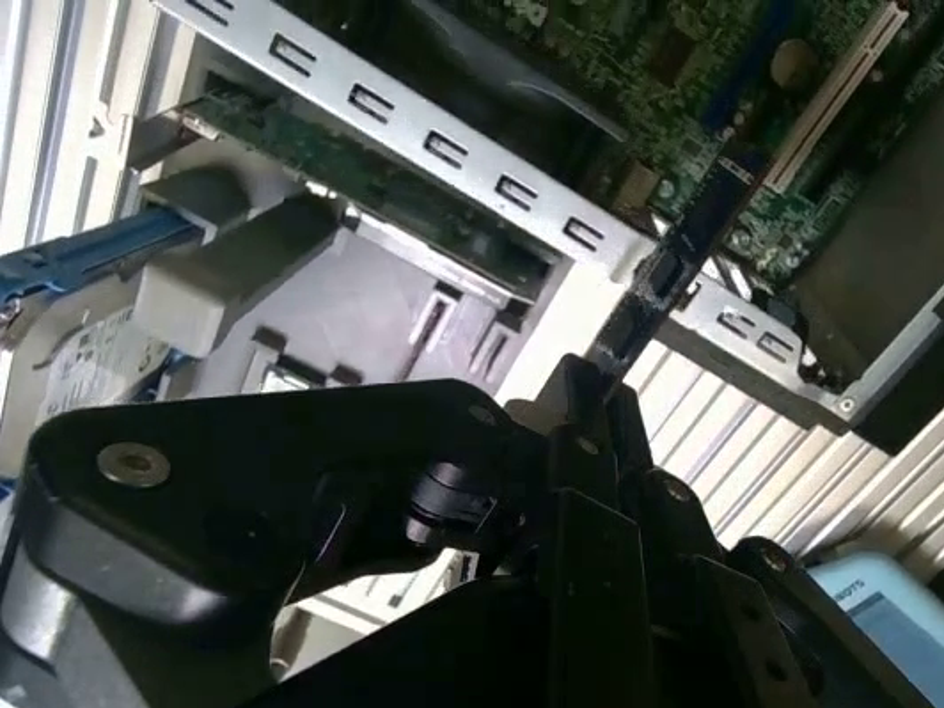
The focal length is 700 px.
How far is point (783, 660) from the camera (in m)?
0.082
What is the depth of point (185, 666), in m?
0.066
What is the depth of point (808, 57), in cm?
31.2
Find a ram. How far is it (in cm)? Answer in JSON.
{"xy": [684, 240], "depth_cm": 14.3}
